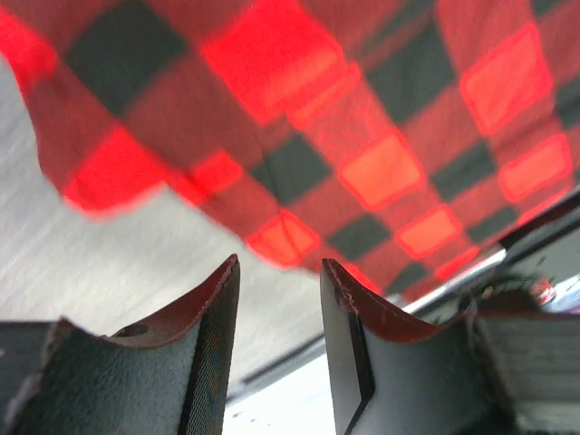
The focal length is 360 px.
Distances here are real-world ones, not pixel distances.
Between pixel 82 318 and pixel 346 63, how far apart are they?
10.00 inches

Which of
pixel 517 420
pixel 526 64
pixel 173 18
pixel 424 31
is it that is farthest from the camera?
pixel 526 64

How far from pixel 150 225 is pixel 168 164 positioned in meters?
0.049

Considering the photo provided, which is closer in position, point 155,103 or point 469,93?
point 155,103

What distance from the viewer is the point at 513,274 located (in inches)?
12.04

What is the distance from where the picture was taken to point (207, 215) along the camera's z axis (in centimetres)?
21.8

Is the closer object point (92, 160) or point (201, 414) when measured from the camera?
point (201, 414)

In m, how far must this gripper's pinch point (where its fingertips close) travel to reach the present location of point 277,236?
0.089

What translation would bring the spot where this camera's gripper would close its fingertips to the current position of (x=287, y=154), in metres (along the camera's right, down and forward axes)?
(0.002, -0.054, 0.047)

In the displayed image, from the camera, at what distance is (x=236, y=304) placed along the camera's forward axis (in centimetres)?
13.1

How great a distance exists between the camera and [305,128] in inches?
7.38

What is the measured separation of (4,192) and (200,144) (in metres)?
0.109

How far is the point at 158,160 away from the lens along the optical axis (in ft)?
0.603

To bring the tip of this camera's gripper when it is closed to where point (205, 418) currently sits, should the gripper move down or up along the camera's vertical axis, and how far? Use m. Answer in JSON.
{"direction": "down", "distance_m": 0.026}

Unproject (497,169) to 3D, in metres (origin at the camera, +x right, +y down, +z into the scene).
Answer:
(0.137, -0.033, 0.234)

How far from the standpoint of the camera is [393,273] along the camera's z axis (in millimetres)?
287

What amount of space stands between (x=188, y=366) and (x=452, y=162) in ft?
0.681

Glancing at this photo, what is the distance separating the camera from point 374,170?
0.215 metres

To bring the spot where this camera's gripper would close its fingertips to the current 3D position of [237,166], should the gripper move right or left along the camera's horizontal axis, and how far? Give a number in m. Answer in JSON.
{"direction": "left", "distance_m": 0.026}

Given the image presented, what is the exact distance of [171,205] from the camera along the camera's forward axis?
21.0 centimetres

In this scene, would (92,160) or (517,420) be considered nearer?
(517,420)

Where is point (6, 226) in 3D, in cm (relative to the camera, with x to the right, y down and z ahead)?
(-16.2, 0.4, 20.0)

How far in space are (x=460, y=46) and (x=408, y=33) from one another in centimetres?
3.1

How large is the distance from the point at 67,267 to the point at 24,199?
0.056m

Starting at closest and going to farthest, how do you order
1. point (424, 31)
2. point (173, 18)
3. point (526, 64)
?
point (173, 18), point (424, 31), point (526, 64)

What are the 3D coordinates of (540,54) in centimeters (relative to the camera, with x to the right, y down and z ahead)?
(13.1, -8.6, 18.4)

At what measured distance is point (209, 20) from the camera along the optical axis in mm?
145
